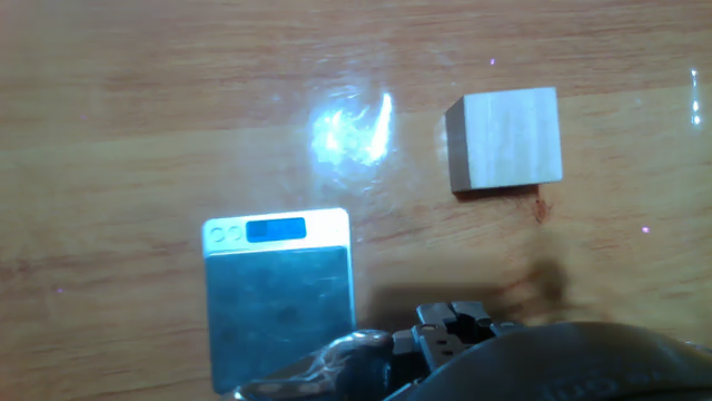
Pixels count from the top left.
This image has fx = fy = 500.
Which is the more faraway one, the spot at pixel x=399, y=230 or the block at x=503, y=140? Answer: the spot at pixel x=399, y=230
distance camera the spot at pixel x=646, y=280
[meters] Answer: 0.365m
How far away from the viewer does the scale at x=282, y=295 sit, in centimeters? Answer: 35.2cm
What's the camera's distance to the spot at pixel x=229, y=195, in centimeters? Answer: 36.3cm
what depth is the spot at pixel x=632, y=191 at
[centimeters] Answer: 36.4cm
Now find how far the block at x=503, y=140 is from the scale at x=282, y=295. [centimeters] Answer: 18.1cm
